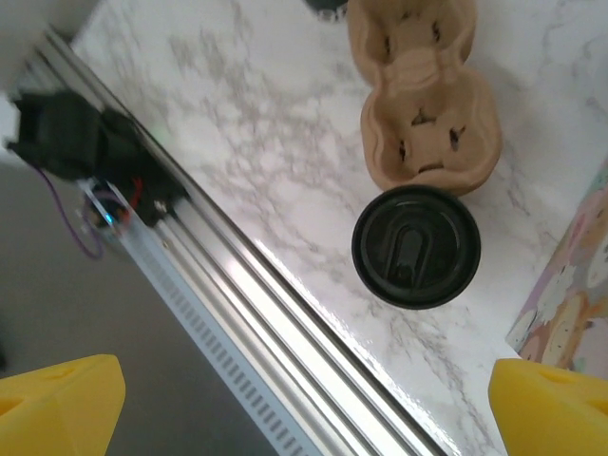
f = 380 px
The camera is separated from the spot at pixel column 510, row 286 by 33.7 cm.
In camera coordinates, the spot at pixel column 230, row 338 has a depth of 43.3 cm.
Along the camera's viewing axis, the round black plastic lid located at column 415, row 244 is 25.1 cm out.
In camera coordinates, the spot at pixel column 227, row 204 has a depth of 45.4 cm.
